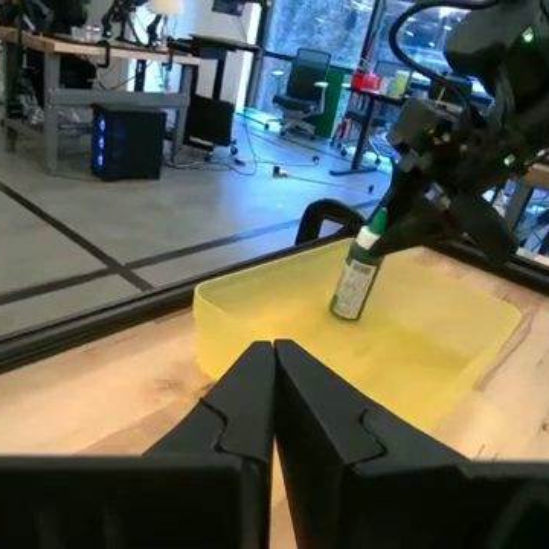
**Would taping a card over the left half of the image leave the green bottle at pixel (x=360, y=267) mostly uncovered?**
yes

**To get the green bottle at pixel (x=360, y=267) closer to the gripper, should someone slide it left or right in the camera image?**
left

